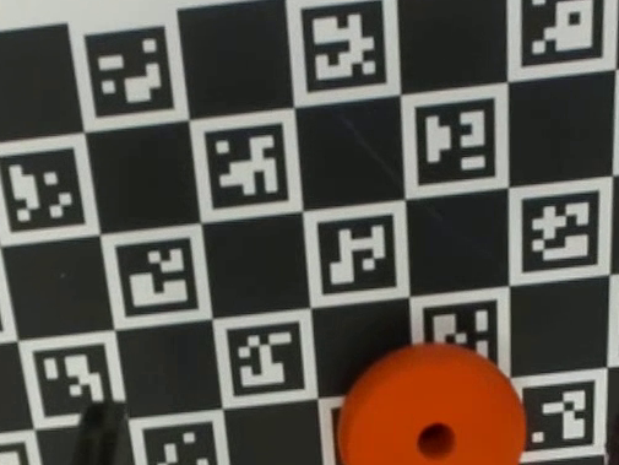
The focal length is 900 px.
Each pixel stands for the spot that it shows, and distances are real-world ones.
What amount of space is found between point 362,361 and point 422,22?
6.7cm

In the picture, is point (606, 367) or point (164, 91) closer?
point (164, 91)

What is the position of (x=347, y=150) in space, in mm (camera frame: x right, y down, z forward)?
(7, -15, 176)

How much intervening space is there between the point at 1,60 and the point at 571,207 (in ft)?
0.369

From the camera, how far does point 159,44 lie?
0.167m

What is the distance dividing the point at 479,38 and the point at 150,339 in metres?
0.085

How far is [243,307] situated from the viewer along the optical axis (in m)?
0.180

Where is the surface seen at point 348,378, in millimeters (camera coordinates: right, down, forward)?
(8, 30, 187)

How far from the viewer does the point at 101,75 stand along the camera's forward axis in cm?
16.7

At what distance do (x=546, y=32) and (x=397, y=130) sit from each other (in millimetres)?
31

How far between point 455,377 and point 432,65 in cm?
6.0

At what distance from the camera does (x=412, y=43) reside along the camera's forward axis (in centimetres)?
17.3

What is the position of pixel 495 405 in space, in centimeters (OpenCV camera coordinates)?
(3.6, 3.4, 18.1)

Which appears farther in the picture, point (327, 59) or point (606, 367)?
point (606, 367)

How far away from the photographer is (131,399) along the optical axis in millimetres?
182

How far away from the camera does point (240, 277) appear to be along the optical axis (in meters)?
0.179

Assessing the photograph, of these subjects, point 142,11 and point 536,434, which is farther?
point 536,434

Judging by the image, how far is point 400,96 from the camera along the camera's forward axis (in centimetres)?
17.5

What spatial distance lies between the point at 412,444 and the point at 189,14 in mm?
94

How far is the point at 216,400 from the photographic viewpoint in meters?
0.185

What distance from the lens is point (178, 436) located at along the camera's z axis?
18.5 centimetres
